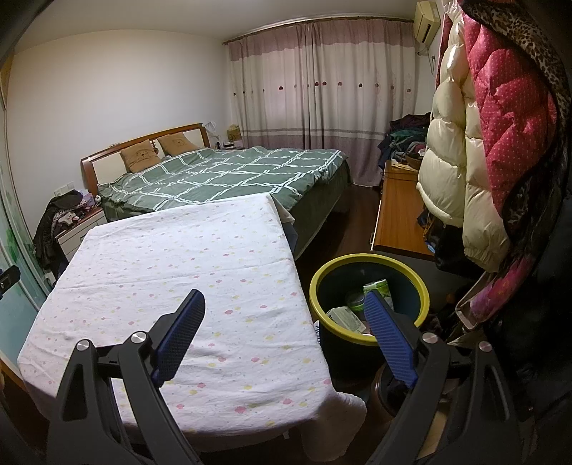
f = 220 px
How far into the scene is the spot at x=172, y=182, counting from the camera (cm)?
165.1cm
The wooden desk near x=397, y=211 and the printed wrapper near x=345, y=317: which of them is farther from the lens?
The wooden desk
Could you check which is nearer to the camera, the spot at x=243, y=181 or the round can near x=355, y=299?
The round can near x=355, y=299
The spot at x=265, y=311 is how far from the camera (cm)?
29.5cm
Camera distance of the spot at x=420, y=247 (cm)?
67.6cm
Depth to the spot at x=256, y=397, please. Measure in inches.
7.3in
